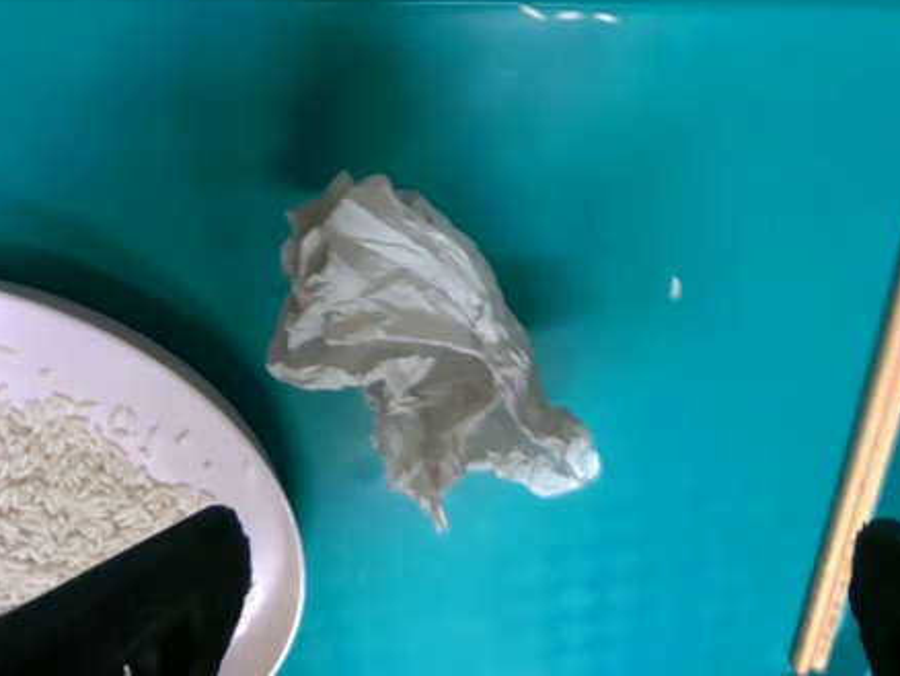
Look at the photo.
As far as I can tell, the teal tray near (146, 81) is 16.1cm from the camera.
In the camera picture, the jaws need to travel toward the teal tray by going up.
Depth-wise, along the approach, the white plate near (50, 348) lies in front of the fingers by 8.2cm.
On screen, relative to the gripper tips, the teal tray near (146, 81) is higher.
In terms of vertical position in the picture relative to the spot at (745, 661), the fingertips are further up.
